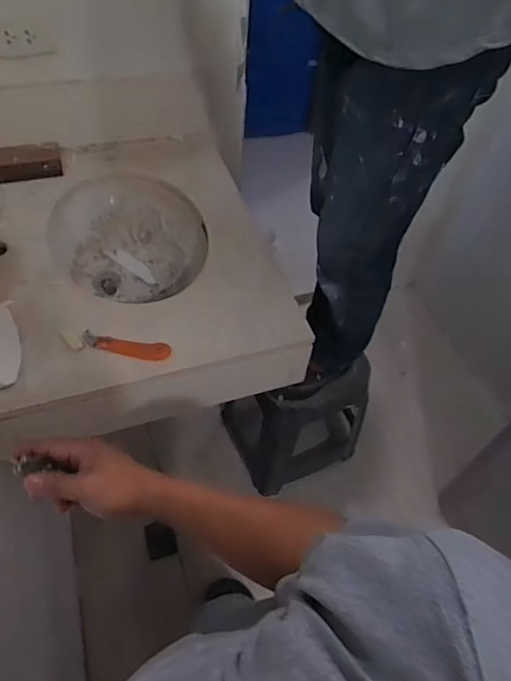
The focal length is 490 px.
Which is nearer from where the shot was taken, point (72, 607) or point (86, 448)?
point (86, 448)

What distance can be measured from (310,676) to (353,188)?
26.39 inches

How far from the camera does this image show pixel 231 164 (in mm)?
1310

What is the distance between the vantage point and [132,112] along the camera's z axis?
1.18 metres

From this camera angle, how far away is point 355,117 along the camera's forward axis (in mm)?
669

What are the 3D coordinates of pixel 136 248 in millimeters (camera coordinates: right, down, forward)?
(-289, -223, 1178)

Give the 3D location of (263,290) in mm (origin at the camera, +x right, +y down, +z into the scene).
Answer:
(15, -95, 912)

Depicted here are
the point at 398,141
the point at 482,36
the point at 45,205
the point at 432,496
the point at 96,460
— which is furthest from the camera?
the point at 432,496

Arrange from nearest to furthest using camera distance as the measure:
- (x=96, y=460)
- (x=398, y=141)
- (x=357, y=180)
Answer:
(x=96, y=460) < (x=398, y=141) < (x=357, y=180)

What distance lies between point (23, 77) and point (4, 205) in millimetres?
287

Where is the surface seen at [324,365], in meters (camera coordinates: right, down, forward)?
(0.183, 0.067, 1.296)

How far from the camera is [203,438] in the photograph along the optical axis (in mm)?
1645

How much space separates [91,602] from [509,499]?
120.4 centimetres

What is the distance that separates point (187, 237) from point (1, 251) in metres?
0.40

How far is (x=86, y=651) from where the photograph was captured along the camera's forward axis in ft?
4.20

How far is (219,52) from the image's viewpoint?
45.14 inches

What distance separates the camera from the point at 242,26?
44.62 inches

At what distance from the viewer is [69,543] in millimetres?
1328

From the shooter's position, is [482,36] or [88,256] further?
[88,256]

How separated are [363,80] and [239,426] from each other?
1047mm

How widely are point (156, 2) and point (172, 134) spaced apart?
27.3 cm

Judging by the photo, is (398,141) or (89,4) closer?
(398,141)

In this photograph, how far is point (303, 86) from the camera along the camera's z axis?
4.914ft
